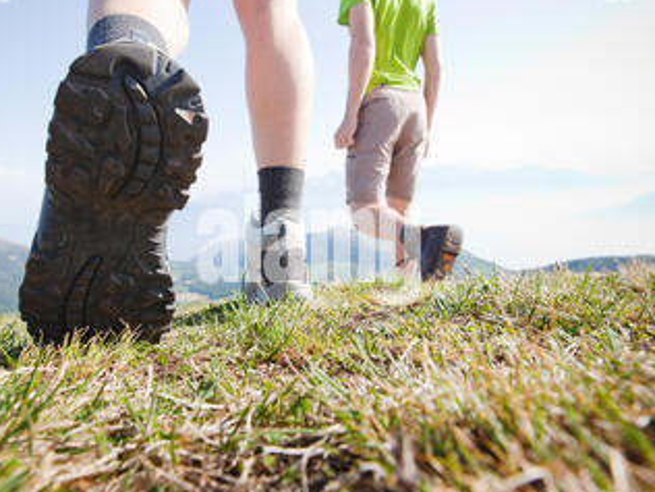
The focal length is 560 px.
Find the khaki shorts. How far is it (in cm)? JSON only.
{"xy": [388, 146], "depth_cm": 256.1}
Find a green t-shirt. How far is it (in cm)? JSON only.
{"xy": [392, 21], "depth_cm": 268.6}
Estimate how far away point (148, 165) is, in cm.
106.4
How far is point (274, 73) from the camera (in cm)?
149.1
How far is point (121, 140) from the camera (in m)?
1.036
